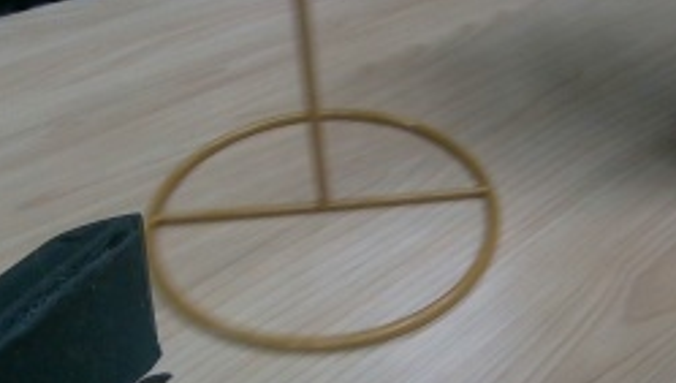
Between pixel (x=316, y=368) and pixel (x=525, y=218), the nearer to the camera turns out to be pixel (x=316, y=368).
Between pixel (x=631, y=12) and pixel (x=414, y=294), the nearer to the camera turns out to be pixel (x=414, y=294).
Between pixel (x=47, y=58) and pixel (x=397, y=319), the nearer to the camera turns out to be pixel (x=397, y=319).
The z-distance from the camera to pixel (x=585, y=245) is 24.5 cm.
